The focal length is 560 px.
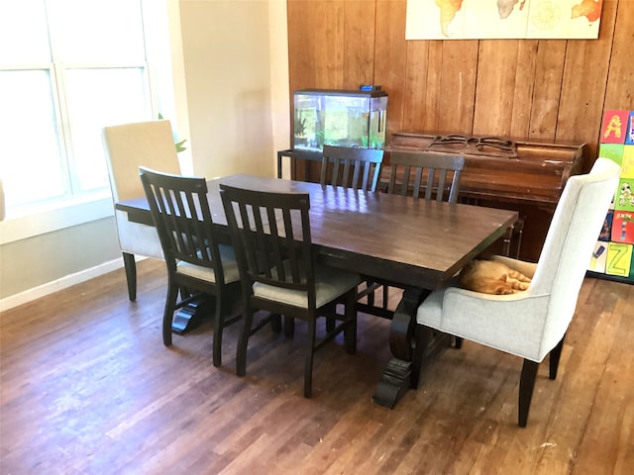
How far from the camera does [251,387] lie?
253 centimetres

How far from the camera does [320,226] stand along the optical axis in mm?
2512

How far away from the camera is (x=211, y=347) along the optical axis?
9.44 ft

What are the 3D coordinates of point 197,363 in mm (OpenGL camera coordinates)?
(-582, -615, -2729)

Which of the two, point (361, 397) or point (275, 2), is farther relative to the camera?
point (275, 2)

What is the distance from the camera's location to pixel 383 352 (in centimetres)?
282

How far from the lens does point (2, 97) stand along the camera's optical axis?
332cm

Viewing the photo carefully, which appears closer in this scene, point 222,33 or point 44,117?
point 44,117

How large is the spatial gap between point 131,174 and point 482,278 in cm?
211

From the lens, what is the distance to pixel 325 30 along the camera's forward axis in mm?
4547

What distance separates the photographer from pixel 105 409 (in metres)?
2.38

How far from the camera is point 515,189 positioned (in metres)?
3.47

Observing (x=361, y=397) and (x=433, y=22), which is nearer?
(x=361, y=397)

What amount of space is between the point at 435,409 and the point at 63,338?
1.96 metres

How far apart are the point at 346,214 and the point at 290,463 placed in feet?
3.84

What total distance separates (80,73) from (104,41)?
0.31m

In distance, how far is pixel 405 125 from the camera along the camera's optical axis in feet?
14.3

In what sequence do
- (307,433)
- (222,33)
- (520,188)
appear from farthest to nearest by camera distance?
(222,33) → (520,188) → (307,433)

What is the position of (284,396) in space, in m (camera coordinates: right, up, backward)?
(-0.14, -0.70, -2.46)

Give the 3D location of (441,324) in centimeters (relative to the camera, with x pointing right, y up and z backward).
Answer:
(51, -35, -228)

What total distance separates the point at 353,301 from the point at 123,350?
1204 mm

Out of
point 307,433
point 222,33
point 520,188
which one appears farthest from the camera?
point 222,33

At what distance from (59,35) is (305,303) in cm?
249
